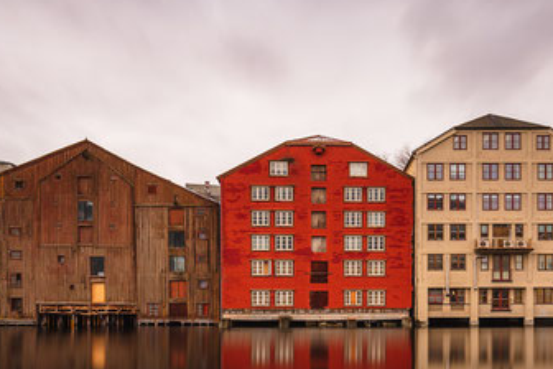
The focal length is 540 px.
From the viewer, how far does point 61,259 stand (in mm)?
48969

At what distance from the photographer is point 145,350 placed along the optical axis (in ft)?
99.8

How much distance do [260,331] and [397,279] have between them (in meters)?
12.3

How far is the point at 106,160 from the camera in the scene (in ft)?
163

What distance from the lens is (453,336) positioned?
35.2 m

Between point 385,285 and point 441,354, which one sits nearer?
point 441,354

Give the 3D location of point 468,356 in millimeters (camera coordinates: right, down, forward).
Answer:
(9643, 8604, 25155)

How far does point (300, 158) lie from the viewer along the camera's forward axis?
46906 millimetres

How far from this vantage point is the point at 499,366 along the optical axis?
71.0ft

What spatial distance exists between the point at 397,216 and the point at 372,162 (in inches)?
202

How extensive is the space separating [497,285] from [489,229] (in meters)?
4.86

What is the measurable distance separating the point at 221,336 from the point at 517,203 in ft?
88.7

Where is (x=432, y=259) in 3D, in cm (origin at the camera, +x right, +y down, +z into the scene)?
(1354, 652, 4462)

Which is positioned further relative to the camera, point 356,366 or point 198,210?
point 198,210

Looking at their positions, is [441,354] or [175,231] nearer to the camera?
[441,354]

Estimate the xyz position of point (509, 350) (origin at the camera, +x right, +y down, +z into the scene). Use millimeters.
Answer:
(12882, 9109, 27428)

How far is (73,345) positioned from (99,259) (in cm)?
1539

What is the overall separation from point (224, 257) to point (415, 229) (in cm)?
1631

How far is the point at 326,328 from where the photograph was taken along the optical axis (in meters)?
42.4

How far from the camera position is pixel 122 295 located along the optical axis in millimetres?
47599

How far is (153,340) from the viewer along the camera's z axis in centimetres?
3597
